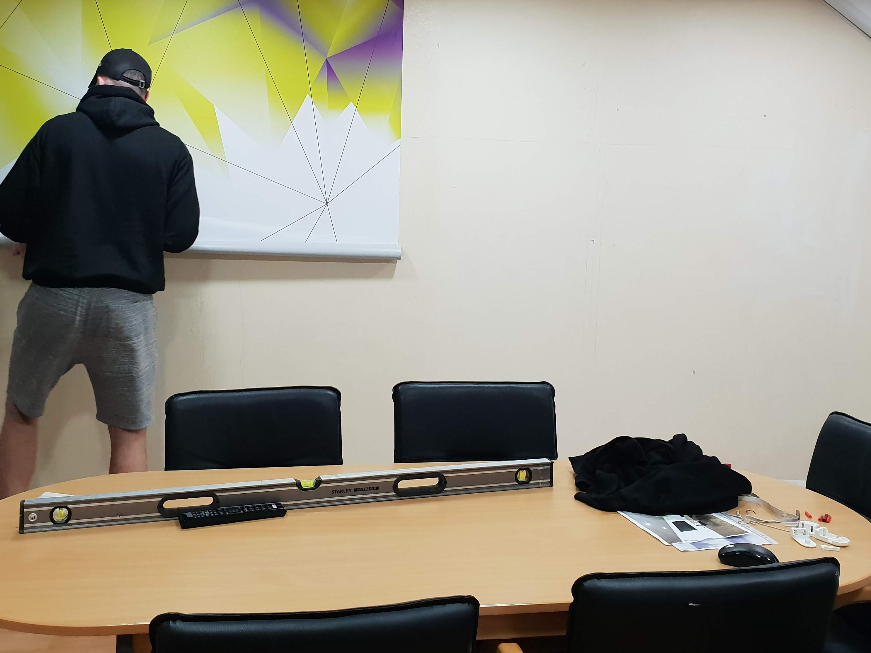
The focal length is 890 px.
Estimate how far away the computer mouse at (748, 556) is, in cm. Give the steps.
Opposite edges: (718, 555), (775, 556)
Actual span: about 11.5 cm
Span in pixels = sqrt((775 - 718)^2 + (556 - 555)^2) = 57 px
Depth = focal length * actual span / span in pixels = 890 * 11.5 / 57 = 179.6 cm
